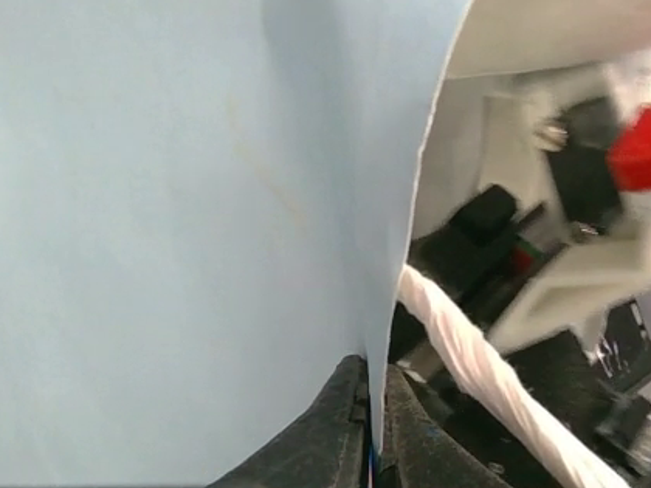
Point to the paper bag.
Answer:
(124, 195)

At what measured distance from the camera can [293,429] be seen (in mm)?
99

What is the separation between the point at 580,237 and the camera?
13.5 cm

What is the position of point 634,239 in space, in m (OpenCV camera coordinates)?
(0.060, -0.001, 0.126)

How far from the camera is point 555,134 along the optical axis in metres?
0.13

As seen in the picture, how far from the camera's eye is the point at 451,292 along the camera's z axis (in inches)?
6.15

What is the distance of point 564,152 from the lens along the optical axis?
131 mm

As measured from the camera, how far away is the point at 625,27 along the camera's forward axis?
124mm

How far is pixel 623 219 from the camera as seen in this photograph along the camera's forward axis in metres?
0.12

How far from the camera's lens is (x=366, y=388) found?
124 mm

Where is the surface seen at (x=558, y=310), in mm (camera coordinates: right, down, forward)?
(53, 15, 148)
